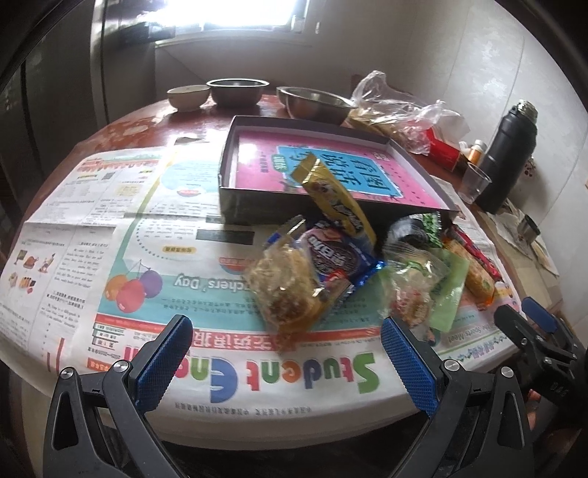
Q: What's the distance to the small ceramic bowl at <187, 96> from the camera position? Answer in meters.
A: I'd say 0.397m.
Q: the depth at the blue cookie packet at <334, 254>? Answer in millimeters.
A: Around 177mm.
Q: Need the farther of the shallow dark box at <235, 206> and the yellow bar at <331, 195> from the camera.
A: The farther one is the shallow dark box.
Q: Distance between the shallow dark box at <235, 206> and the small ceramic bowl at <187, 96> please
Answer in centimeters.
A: I'd say 42.3cm.
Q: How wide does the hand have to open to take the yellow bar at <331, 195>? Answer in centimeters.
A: 2.9cm
